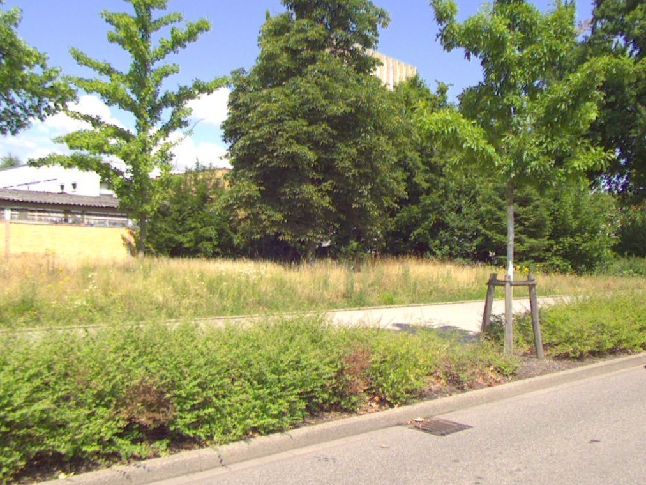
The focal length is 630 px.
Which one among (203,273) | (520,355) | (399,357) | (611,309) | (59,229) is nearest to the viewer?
(399,357)

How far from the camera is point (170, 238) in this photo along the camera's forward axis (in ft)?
89.5

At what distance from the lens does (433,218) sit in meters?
29.9

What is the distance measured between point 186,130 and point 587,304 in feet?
34.2

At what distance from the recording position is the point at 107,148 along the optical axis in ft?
49.9

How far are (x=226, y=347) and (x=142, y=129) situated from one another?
39.9 feet

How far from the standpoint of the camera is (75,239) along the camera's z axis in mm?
25595

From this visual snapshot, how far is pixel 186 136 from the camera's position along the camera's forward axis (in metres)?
16.6

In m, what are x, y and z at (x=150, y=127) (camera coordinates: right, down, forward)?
(-4.56, -2.90, 16.58)

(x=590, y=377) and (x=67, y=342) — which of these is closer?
(x=67, y=342)

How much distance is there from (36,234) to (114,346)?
21.9m

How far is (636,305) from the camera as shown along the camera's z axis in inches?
448

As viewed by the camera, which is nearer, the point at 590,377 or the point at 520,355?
the point at 590,377

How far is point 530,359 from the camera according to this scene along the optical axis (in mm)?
9008

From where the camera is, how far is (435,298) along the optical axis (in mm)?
17444

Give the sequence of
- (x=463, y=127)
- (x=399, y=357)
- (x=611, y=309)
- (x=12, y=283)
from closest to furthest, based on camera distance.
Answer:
(x=399, y=357) → (x=463, y=127) → (x=611, y=309) → (x=12, y=283)

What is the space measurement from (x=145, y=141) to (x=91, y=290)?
232 inches

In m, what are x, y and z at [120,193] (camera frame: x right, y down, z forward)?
(-5.21, -1.21, 16.16)

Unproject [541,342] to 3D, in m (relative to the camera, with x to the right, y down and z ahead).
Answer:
(3.12, 1.38, 9.19)

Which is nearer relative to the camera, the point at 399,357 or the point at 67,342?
the point at 67,342

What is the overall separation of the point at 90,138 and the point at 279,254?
45.7ft

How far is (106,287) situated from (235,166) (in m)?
10.7

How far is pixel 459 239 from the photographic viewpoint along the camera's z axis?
3277cm
